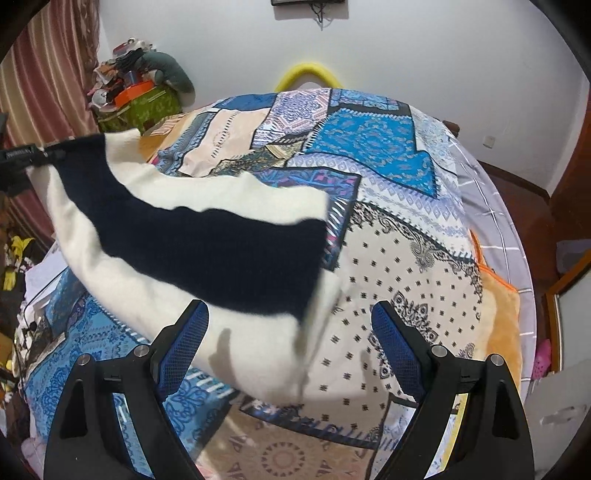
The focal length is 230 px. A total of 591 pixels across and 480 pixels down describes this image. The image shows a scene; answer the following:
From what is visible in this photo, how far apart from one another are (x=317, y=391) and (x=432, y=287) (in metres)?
0.191

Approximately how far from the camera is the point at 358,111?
1.595ft

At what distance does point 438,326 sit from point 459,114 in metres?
1.482

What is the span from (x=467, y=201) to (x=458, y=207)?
0.071 metres

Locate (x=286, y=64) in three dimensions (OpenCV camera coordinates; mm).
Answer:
(-11, -1090, 1059)

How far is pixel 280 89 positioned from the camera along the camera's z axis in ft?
3.918

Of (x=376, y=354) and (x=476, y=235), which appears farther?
(x=476, y=235)

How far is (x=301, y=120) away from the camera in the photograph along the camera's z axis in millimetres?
518

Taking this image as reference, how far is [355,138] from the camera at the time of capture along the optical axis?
437 millimetres

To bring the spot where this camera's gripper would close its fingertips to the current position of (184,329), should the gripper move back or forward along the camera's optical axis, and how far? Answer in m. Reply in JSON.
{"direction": "back", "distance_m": 0.045}

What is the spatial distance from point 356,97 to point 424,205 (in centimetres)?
39.1

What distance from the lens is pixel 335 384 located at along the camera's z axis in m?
0.154

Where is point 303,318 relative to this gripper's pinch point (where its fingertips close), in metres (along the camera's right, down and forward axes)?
(0.010, 0.020, 0.042)

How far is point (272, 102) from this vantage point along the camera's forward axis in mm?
589

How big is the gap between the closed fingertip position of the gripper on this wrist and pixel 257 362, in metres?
0.051

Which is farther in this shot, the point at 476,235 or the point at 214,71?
the point at 214,71

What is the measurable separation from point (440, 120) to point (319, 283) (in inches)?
59.38

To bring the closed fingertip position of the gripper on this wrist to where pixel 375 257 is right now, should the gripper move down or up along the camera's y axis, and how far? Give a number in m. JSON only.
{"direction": "up", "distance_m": 0.023}

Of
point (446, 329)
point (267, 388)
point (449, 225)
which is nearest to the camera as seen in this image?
point (267, 388)

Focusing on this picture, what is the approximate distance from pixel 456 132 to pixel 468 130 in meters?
0.801

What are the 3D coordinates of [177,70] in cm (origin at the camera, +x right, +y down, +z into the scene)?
(-75.7, -119.1, 107.2)

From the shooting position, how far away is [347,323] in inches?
7.69

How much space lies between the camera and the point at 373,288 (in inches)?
9.04

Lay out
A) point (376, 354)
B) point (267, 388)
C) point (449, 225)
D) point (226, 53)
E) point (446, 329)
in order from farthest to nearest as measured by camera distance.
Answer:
point (226, 53) → point (449, 225) → point (446, 329) → point (376, 354) → point (267, 388)

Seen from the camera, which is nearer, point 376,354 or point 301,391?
point 301,391

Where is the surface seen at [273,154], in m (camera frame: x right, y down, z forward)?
(-0.030, -0.185, 0.441)

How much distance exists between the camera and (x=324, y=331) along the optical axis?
186mm
